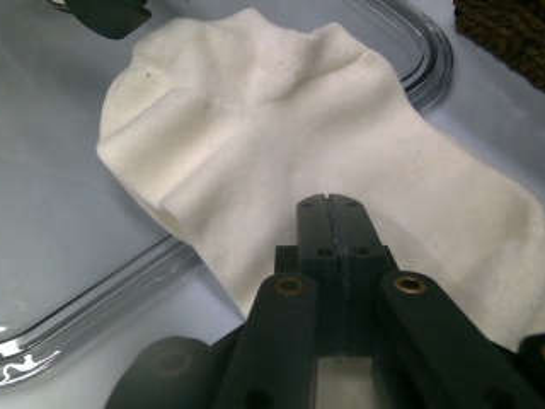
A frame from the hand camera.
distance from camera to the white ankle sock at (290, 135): 9.7 cm
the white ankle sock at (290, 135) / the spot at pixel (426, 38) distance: 8.8 cm
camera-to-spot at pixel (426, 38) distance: 14.3 cm
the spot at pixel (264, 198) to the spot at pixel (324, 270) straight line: 3.0 cm
